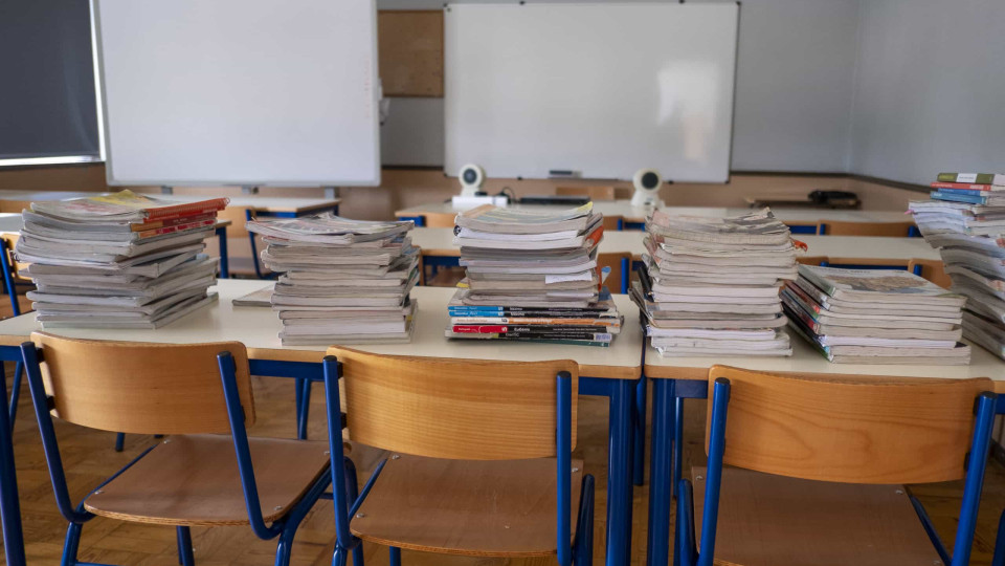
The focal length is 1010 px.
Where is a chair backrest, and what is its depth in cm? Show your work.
Position in the image: (849, 427)
Edge pixels: (709, 412), (970, 431)
Span in the image = sqrt((970 - 709)^2 + (431 - 412)^2) = 262 px
Real span ≈ 39.0 cm
Distance from the camera = focal length * real span / span in the image = 1010 * 39.0 / 262 = 150.3 cm
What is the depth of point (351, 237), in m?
1.79
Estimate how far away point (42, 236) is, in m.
1.86
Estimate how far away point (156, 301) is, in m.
1.92
